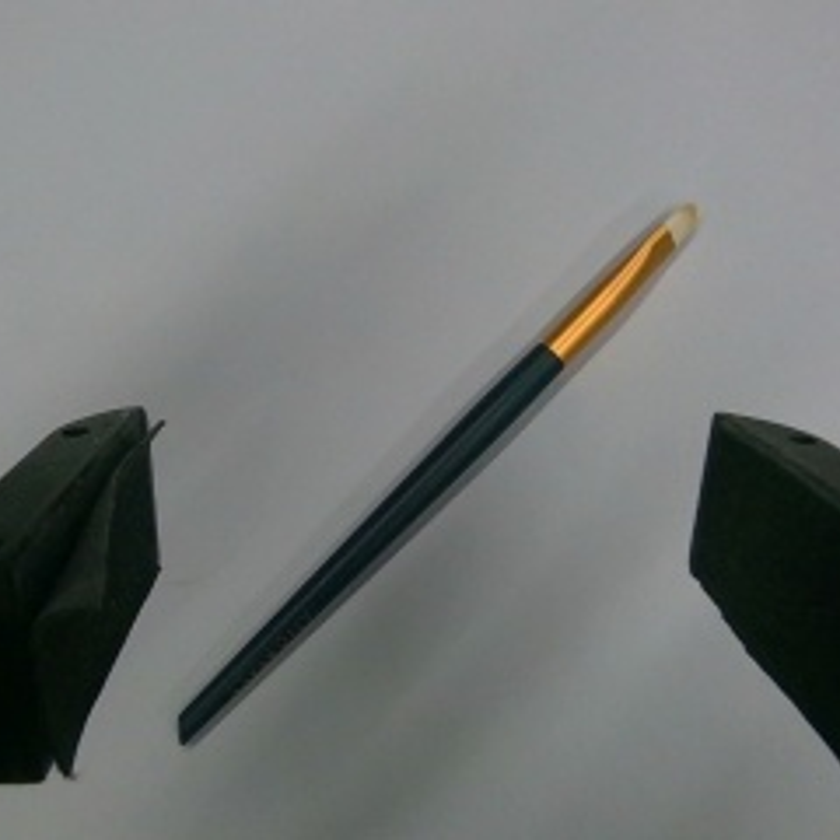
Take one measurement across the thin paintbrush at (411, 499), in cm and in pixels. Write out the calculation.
True size ~ 15.3 cm
Endpoints: (182, 738), (694, 206)
Size in the image = sqrt((694 - 182)**2 + (738 - 206)**2) = 738 px
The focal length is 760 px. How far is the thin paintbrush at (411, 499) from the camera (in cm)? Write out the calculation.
Depth = focal length * true size / size in the image = 760 * 15.3 / 738 = 15.8 cm
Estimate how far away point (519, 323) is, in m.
0.163
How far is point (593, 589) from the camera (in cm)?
15.2
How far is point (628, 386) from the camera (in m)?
0.158
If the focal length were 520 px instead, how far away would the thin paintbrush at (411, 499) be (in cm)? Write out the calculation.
Depth = focal length * true size / size in the image = 520 * 15.3 / 738 = 10.8 cm
